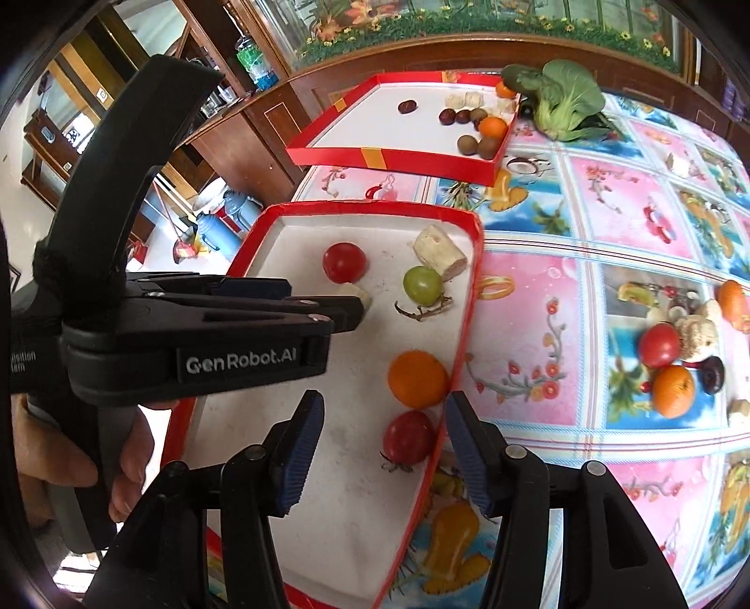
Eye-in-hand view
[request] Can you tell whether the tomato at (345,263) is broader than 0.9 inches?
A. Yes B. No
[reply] A.
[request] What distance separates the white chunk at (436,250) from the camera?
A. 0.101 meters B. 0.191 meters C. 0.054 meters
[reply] B.
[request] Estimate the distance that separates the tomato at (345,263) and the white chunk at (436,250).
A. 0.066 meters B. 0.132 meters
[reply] A.
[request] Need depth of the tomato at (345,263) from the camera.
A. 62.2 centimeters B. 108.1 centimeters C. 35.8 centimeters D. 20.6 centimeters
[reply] D.
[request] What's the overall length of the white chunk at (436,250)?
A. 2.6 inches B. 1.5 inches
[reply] B.
